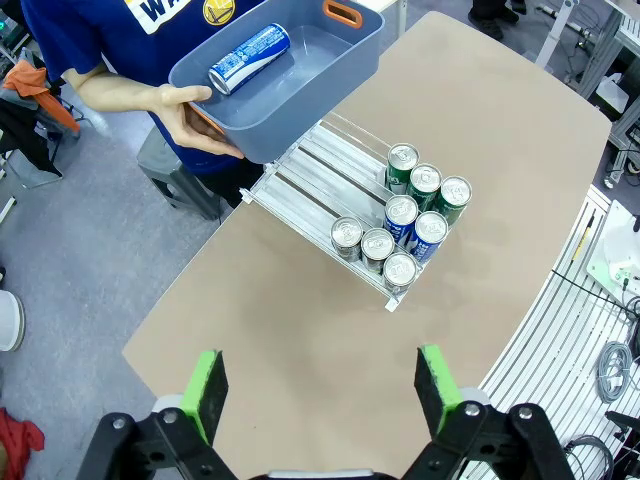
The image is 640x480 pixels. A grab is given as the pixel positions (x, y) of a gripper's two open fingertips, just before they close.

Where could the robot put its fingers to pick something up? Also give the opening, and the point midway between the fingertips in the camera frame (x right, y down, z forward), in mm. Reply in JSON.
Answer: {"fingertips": [[337, 263], [370, 223]], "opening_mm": 87, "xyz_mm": [53, 2, 587]}

